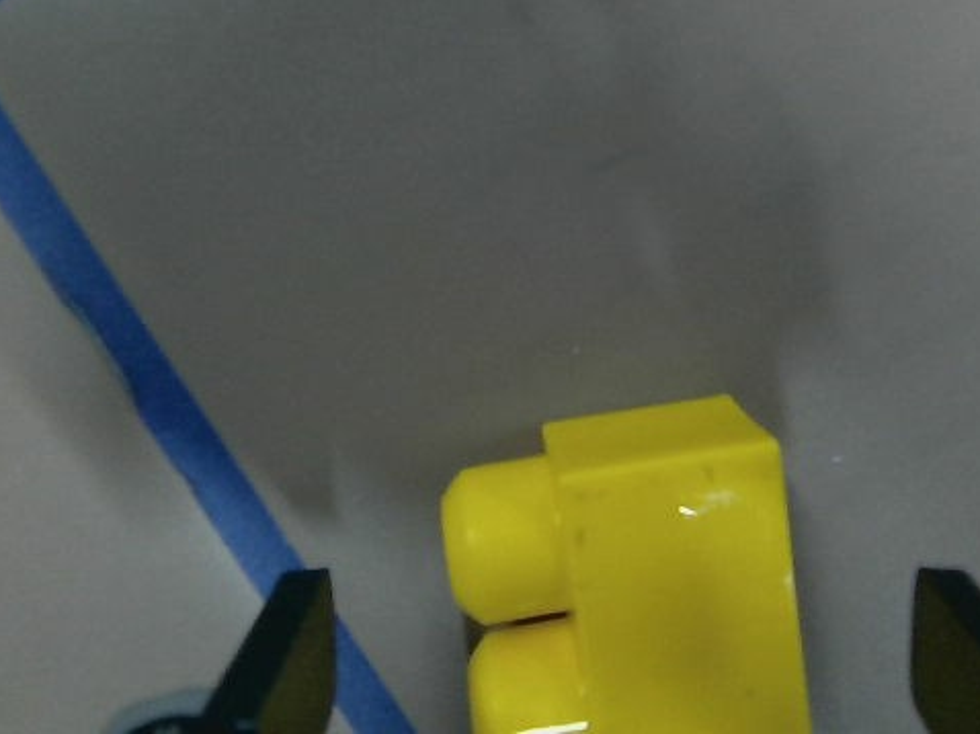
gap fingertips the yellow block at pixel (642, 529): 11 mm
